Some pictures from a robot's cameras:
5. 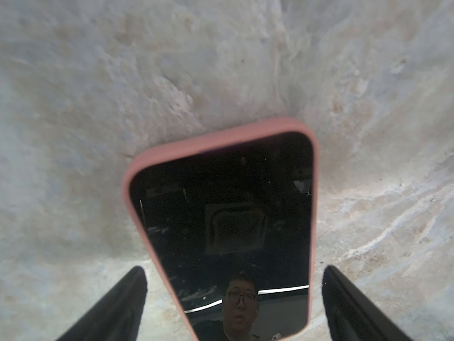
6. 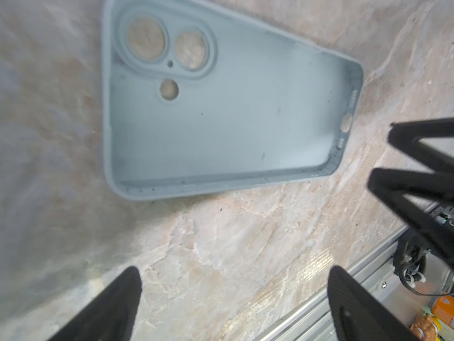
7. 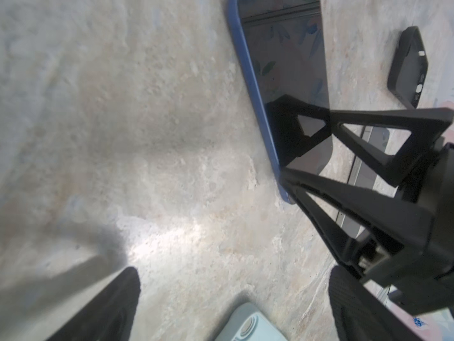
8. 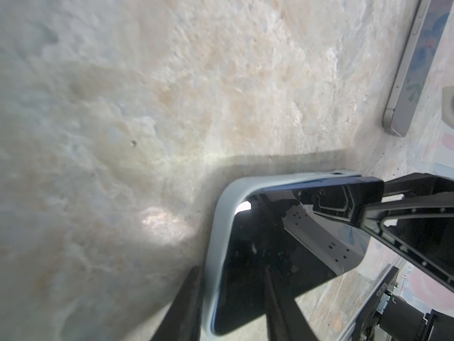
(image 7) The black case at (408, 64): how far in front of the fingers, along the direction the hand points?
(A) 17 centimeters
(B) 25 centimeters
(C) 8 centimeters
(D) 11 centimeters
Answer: (B)
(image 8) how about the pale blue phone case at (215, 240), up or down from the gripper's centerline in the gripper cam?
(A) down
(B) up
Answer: (B)
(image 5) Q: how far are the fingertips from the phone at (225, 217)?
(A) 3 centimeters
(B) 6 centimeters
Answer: (A)
